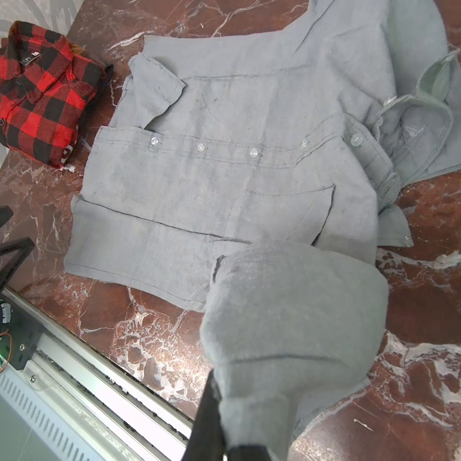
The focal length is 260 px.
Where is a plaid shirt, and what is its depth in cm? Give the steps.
Location: (43, 82)
Edge pixels: (11, 148), (62, 35)
Size in the image = sqrt((62 - 11)**2 + (148 - 35)**2) = 124 px
True size ~ 21.6 cm
Depth = focal length * true size / size in the image = 260 * 21.6 / 124 = 45.3 cm
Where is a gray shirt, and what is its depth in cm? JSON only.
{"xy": [271, 135], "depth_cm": 36.6}
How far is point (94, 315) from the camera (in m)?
0.399
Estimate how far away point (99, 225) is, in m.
0.438
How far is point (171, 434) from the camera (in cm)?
31.3
